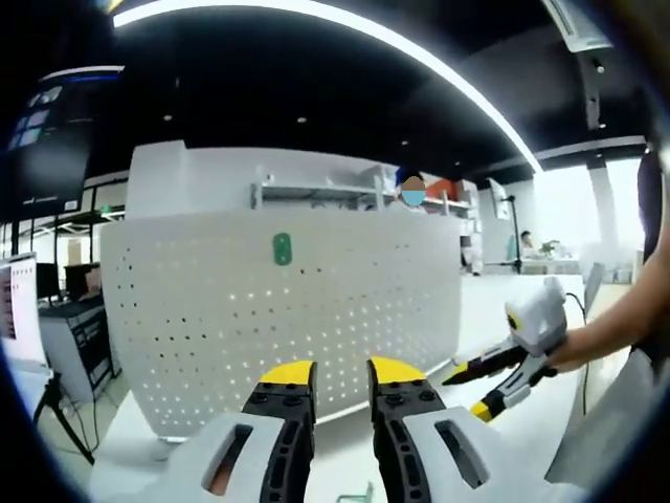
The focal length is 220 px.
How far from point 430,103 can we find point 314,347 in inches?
115.75

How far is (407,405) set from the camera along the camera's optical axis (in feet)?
0.20

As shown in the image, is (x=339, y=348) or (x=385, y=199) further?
(x=385, y=199)

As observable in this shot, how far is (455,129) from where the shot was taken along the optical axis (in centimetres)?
260.0

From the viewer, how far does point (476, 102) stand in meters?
1.65

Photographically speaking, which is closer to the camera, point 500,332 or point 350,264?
point 350,264

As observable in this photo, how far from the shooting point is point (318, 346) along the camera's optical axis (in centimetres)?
32.8

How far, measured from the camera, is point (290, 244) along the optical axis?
31.2 centimetres

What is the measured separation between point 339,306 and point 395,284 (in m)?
0.12

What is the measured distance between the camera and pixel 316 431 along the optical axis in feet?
0.98

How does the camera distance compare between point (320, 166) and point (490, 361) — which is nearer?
point (490, 361)

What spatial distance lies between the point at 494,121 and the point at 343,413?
3266 millimetres

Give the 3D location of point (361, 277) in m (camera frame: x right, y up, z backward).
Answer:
(0.038, -0.034, -0.364)

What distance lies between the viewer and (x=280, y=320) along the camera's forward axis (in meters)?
0.30

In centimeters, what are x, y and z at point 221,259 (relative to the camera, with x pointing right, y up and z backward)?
(-15.6, -0.4, -26.8)

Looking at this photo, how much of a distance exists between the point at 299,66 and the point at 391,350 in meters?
2.28

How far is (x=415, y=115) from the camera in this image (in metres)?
2.35
